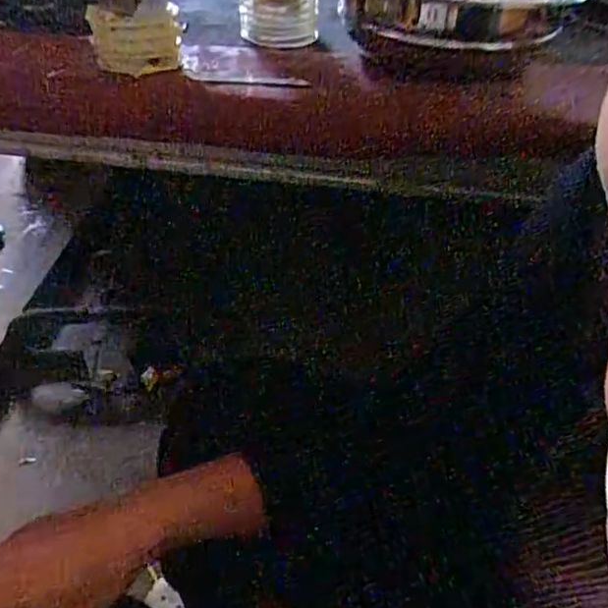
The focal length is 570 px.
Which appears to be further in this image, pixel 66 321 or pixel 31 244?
pixel 31 244

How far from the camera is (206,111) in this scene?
474 millimetres

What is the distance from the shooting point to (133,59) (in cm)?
46.1

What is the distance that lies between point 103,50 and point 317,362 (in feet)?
1.245

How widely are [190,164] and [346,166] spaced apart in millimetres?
146

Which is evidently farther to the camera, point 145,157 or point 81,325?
point 81,325

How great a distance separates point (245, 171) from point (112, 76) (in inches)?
5.43

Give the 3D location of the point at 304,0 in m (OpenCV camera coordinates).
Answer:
(0.001, -0.281, 0.518)

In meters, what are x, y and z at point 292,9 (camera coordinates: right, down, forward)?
(-0.011, -0.277, 0.526)

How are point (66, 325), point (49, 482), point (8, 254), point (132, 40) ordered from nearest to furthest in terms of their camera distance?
1. point (132, 40)
2. point (49, 482)
3. point (66, 325)
4. point (8, 254)

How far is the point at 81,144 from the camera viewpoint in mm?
527

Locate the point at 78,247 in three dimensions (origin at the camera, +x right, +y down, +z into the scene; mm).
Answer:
(-409, -103, 1016)

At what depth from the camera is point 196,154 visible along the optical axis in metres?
0.516

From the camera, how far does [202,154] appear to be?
51.5 cm

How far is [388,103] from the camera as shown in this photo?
480 mm

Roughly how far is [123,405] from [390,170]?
2.349 feet

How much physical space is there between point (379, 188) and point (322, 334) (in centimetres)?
18.1

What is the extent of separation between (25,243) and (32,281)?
0.429ft

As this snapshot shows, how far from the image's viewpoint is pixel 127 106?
0.487 metres

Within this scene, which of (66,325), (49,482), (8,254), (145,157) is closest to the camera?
(145,157)

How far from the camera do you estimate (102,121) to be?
50.4 centimetres

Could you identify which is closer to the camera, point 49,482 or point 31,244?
point 49,482

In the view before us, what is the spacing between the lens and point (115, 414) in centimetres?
101.4
